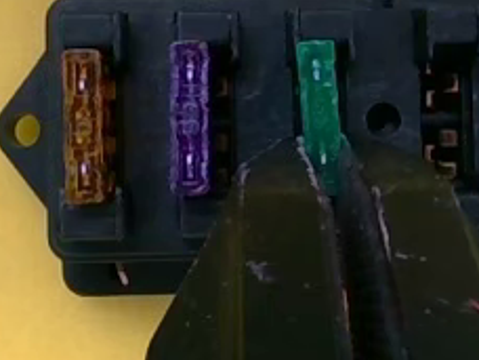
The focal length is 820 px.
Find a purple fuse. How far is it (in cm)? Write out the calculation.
Position in the image: (192, 142)
Endpoints: (191, 41), (191, 196)
Size in pixels = 196 - 41 = 155 px
Actual size ≈ 2.1 cm
Depth = focal length × actual size / size in pixels = 820 × 2.1 / 155 = 11.1 cm
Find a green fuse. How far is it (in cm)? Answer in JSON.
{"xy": [318, 85], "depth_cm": 11.1}
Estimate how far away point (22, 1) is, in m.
0.138
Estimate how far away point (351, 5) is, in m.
0.119
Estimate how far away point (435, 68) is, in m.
0.122
